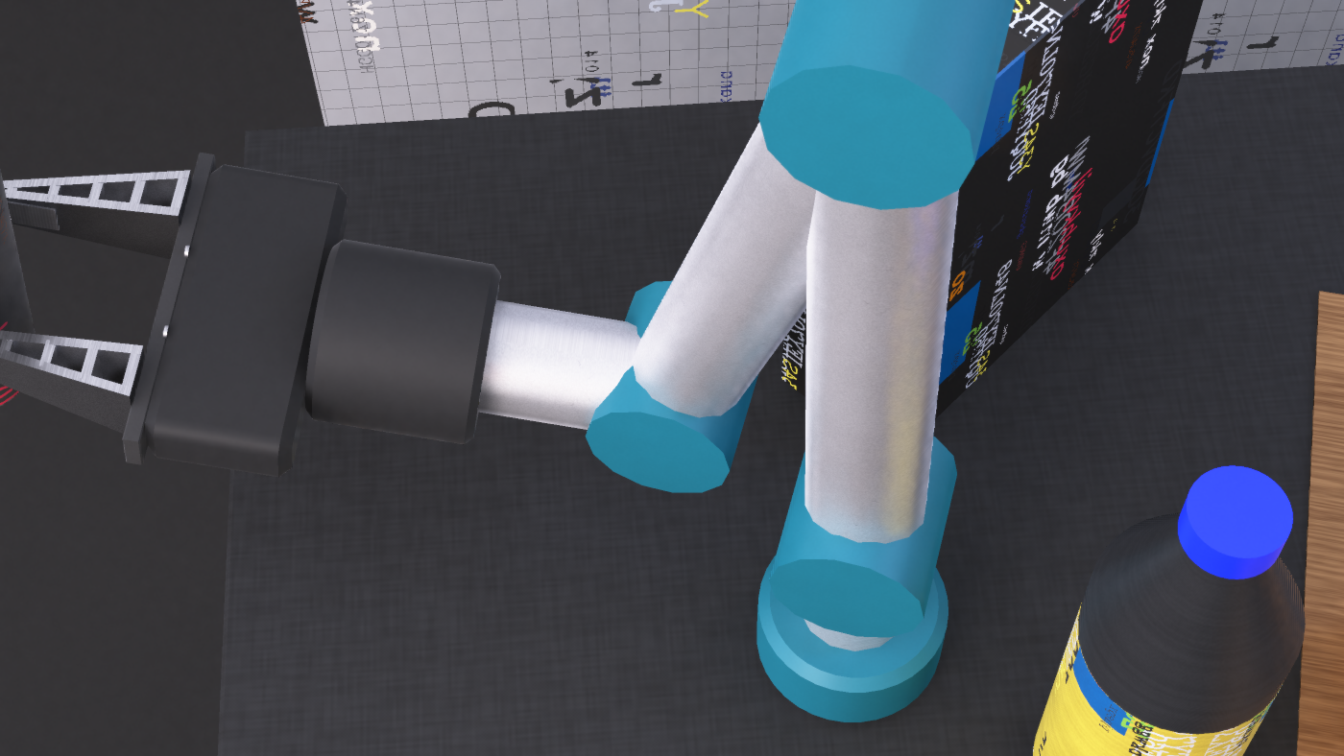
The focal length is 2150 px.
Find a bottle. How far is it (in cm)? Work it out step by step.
Location: (1182, 629)
Edges: (1084, 592), (1293, 664)
Apparent size = √((1293 - 1084)² + (664 - 592)²) = 221 px
True size ≈ 6.5 cm
Distance from the camera = focal length · true size / apparent size = 2150 · 6.5 / 221 = 63.2 cm
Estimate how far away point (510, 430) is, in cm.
86.7
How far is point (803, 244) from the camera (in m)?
0.600
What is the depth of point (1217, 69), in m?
1.337
